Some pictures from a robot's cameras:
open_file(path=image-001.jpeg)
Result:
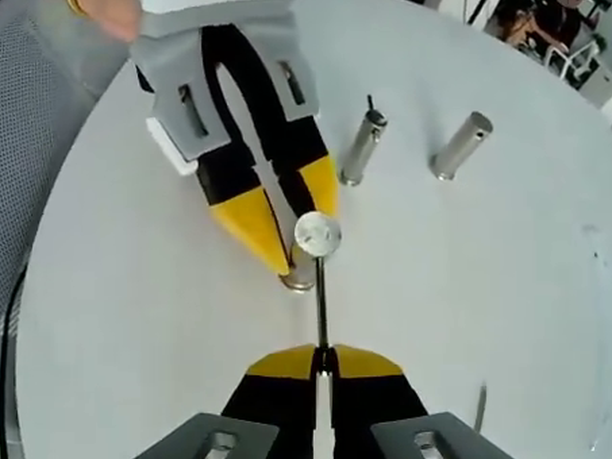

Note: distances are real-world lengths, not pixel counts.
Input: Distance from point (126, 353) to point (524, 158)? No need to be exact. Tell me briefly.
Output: Roughly 16in in a straight line.
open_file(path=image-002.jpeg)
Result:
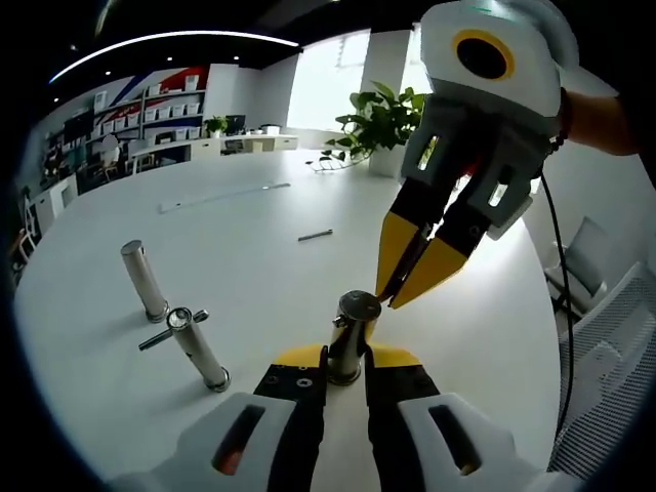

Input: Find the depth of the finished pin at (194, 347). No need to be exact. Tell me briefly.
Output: Somewhere near 3in.
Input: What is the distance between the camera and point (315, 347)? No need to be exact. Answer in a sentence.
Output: The depth is 4in.
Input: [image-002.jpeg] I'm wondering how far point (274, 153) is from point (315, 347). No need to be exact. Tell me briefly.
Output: Just about 41in.
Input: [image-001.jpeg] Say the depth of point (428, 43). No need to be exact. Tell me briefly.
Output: Roughly 13in from the viewpoint.
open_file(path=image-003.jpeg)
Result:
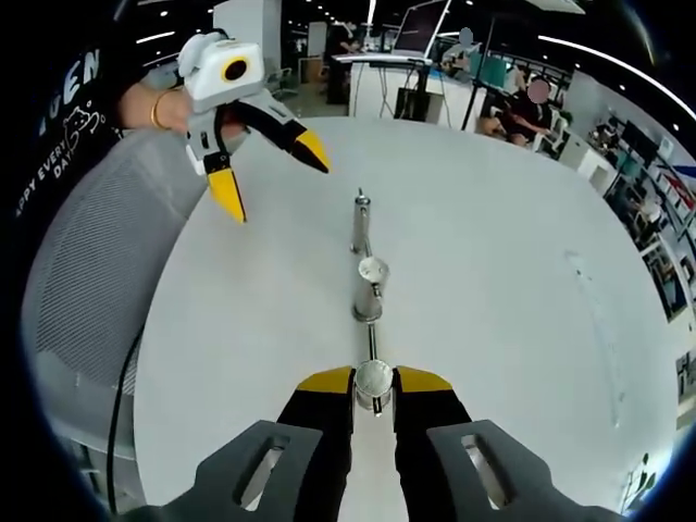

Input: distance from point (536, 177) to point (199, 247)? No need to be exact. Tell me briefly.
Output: Close to 27in.
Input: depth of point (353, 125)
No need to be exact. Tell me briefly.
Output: Approximately 18in.
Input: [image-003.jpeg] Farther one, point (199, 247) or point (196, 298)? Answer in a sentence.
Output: The more distant is point (199, 247).
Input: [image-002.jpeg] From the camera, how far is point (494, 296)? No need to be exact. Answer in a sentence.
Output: I'd estimate 9in.
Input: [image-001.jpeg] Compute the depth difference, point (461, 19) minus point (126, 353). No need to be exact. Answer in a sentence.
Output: Point (461, 19) sits 48in further back.
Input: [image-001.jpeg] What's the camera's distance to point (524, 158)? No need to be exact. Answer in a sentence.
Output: Point (524, 158) sits about 10in away.
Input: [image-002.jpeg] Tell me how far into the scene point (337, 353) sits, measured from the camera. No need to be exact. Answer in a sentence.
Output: It's about 4in away.
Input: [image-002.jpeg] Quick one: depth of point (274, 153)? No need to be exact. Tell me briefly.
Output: 37in, roughly.
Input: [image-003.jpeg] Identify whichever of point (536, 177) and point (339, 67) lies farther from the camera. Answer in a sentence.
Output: I'd go with point (339, 67).
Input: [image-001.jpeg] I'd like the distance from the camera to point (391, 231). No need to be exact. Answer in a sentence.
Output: It's roughly 8in from the lens.
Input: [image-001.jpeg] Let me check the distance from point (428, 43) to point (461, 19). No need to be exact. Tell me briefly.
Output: Estimated: 71in.
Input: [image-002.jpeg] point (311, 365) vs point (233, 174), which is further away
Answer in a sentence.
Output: Point (233, 174) sits farther back.
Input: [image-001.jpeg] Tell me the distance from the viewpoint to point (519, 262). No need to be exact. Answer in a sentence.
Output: The camera is 8in from point (519, 262).
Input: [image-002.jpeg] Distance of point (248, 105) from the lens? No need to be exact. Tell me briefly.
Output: Somewhere near 158in.
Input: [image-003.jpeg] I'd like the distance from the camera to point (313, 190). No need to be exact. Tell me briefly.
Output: Maybe 12in.
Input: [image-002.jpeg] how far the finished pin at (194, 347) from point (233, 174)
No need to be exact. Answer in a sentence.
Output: I get 22in.
